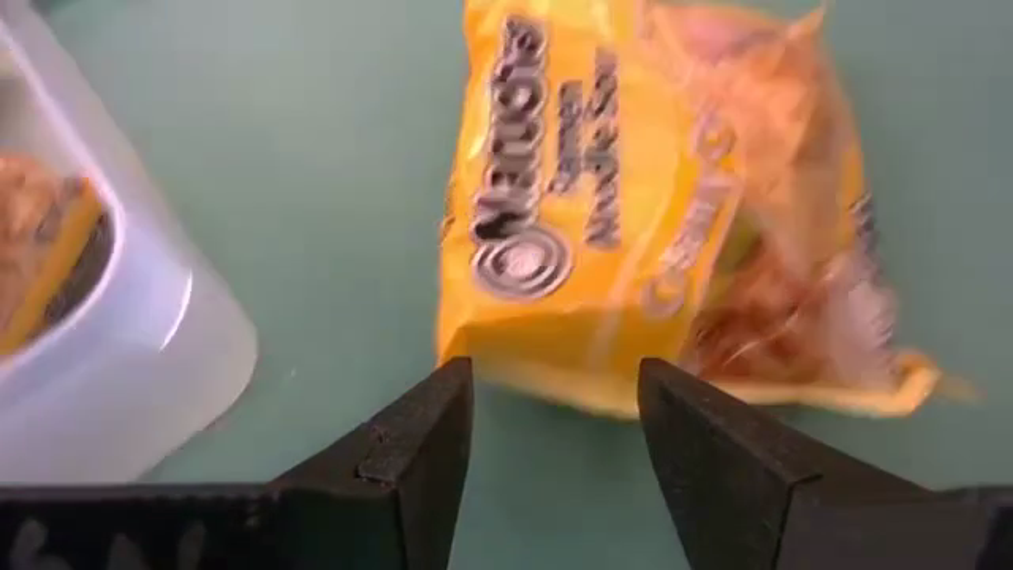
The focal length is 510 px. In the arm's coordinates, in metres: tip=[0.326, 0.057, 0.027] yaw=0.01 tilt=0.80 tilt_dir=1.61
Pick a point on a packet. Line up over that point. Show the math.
Packet: at (665, 208)
Going straight down, the gripper lands at: (558, 379)
Offset right in the picture ~ 0.023 m
Offset up in the picture ~ 0.032 m
Picture right, in the arm's axes = (cos(yaw), sin(yaw)) = (cos(0.01), sin(0.01)) = (1.000, 0.010)
Picture up, in the arm's axes = (-sin(yaw), cos(yaw)) = (-0.010, 1.000)
Move = offset right * picture right + offset up * picture up = 0.023 * (1.000, 0.010) + 0.032 * (-0.010, 1.000) = (0.023, 0.032) m
Target = tip + move = (0.326, 0.057) + (0.023, 0.032) = (0.349, 0.089) m
Length of the move = sqrt(0.023**2 + 0.032**2) = 0.039 m
Lined up to begin with (within 0.02 m)? 0.039 >= 0.02, so no
